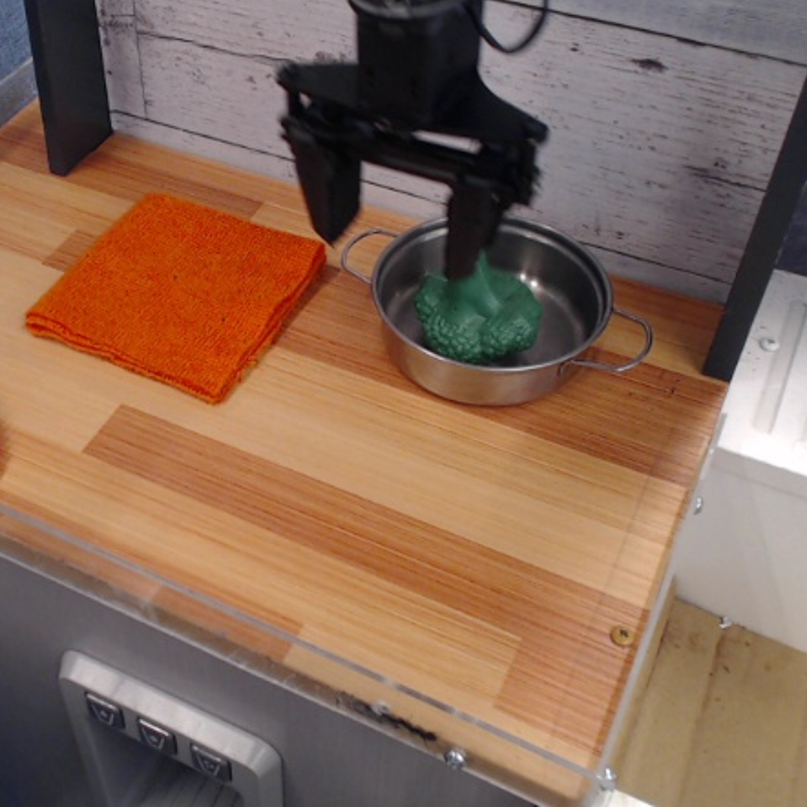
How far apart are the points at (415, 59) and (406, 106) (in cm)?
1.9
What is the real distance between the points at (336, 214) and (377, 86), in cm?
6.9
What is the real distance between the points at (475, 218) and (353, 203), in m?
0.070
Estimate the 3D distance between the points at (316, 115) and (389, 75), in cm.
4.4
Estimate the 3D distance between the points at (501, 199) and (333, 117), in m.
0.071
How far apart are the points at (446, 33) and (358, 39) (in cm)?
2.9
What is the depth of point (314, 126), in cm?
41.2
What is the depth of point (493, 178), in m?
0.384
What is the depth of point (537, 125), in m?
0.378
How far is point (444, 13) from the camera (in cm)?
35.1
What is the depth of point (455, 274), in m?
0.422
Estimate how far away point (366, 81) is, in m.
0.383
